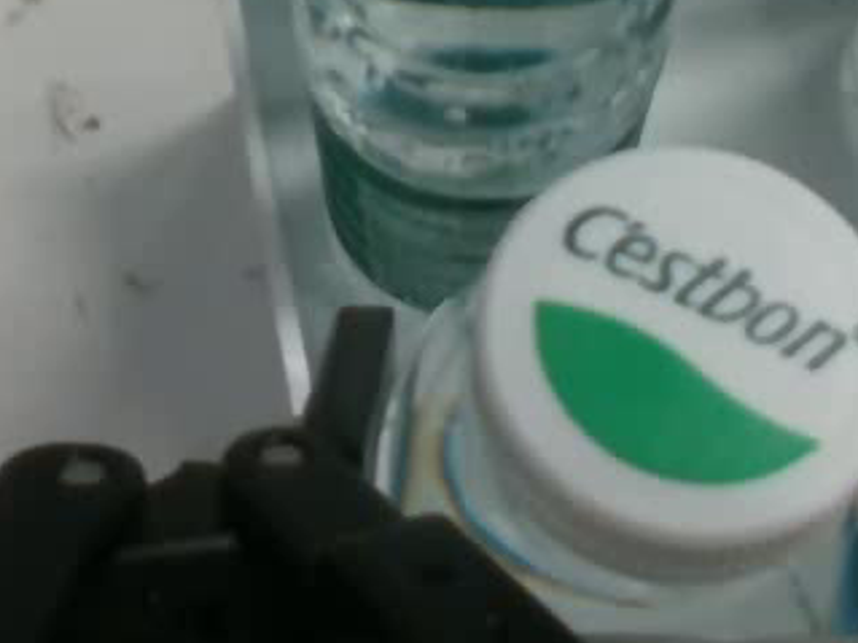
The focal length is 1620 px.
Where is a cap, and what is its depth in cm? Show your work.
Location: (687, 326)
Edge pixels: (688, 149), (688, 579)
Apparent size = 579 − 149 = 430 px
True size ≈ 3.9 cm
Distance = focal length × true size ÷ apparent size = 1620 × 3.9 ÷ 430 = 14.7 cm
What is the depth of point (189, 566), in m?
0.130
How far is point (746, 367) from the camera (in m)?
0.135
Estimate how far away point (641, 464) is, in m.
0.131
